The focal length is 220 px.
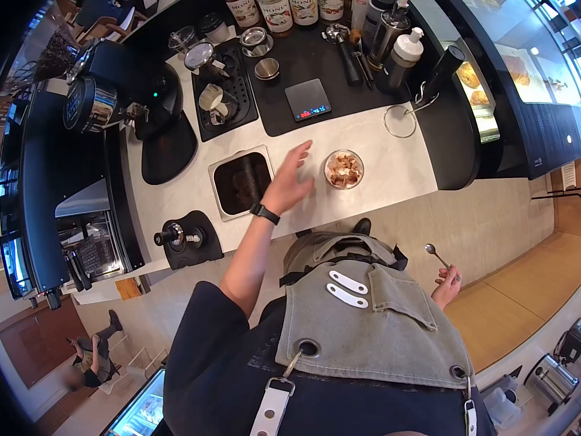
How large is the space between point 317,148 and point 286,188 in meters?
0.152

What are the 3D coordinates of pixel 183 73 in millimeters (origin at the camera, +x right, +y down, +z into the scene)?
(-359, -466, 555)

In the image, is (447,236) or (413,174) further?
(447,236)

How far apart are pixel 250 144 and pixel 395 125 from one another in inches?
14.85

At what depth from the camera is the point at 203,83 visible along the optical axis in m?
0.536

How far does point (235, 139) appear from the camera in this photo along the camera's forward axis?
55.2 cm

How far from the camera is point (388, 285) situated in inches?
12.36

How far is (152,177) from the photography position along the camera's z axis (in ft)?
1.968

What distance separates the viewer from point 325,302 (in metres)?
0.263

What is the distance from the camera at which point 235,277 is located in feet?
1.346

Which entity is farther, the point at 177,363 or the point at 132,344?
the point at 132,344

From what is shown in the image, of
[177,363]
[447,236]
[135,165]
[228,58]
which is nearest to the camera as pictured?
[177,363]

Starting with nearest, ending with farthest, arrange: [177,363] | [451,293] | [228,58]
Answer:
1. [177,363]
2. [451,293]
3. [228,58]

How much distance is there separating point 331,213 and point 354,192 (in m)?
0.075

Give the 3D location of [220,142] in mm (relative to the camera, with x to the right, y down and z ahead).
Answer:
(-191, -203, 560)

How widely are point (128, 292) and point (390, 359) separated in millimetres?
1071

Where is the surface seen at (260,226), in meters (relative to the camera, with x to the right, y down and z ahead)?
(-0.059, 0.017, 0.446)

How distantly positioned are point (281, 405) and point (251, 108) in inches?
23.75

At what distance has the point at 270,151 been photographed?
1.781 ft

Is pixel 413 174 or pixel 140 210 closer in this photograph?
pixel 413 174

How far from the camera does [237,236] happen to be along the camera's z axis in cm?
58.4

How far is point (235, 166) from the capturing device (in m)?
0.645

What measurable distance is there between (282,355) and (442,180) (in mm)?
524
